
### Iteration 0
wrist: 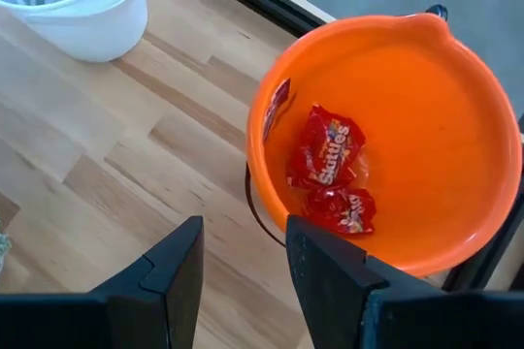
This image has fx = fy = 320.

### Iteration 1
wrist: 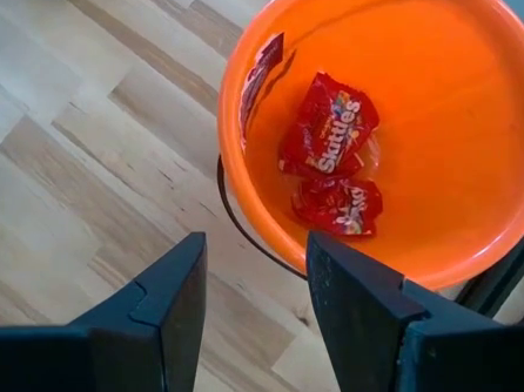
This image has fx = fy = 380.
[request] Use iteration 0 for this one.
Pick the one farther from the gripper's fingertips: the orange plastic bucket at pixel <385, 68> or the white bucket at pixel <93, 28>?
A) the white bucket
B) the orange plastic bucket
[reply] A) the white bucket
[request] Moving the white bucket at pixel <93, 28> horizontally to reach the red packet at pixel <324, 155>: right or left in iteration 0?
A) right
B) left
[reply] A) right
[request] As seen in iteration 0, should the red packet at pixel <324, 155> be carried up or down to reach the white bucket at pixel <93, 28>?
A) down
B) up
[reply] B) up
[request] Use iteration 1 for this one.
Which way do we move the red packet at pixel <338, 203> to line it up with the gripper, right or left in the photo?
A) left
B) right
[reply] A) left
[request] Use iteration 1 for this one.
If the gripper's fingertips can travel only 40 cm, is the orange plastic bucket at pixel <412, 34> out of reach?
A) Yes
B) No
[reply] B) No
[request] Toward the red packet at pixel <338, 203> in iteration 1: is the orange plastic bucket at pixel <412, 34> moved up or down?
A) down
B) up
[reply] A) down
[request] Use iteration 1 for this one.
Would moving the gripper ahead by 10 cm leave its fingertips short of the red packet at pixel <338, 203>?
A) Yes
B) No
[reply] A) Yes
